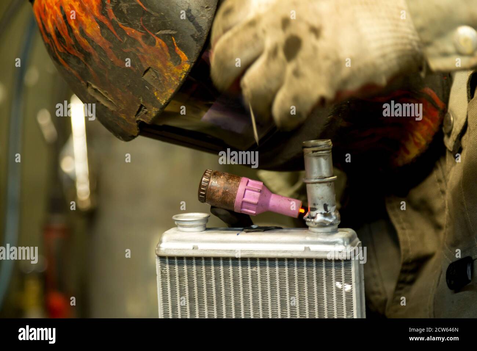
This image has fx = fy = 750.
Which is the longer object end to end, the knurled metal collar at (204, 185) or the metal inlet pipe at (320, 187)?
the metal inlet pipe

How long is the jacket button at (459, 273) from one end to the other (cm)?
about 2.7 centimetres

the metal inlet pipe at (320, 187), width
[cm]
about 1.8 centimetres

The aluminum radiator at (259, 274) — depth (cm)?
about 51.1 centimetres

